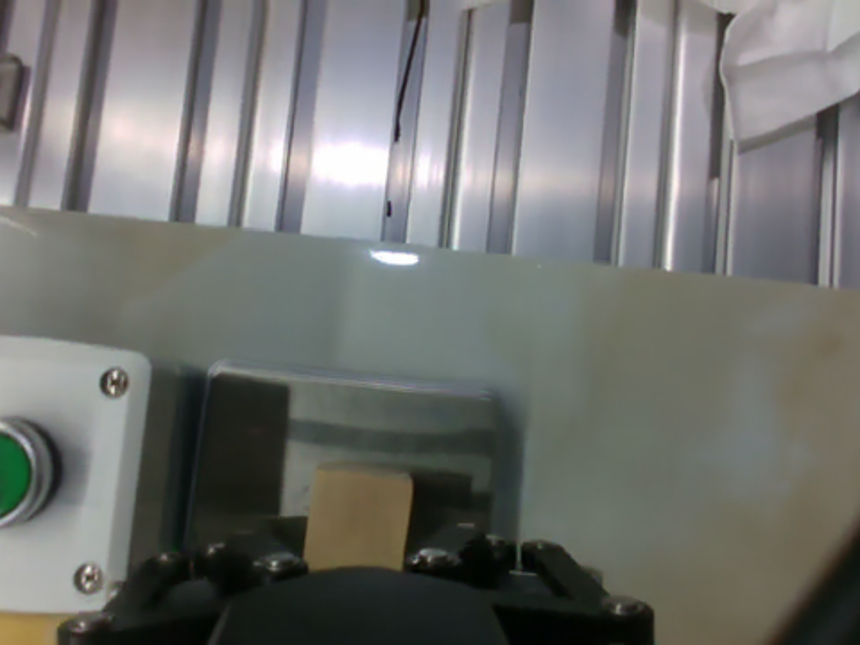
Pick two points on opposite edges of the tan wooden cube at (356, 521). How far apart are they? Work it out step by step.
Physical size ~ 3.0 cm
Edges: (309, 516), (409, 527)
Size in pixels = sqrt((409 - 309)**2 + (527 - 516)**2) = 101 px
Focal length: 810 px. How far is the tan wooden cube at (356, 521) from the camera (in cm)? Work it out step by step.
Distance from the camera = focal length * physical size / size in pixels = 810 * 3.0 / 101 = 24.1 cm
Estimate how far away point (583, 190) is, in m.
0.305
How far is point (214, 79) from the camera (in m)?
0.312
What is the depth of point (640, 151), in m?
0.306
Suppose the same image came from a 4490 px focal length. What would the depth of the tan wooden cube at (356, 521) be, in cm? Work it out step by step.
Distance from the camera = focal length * physical size / size in pixels = 4490 * 3.0 / 101 = 133.4 cm
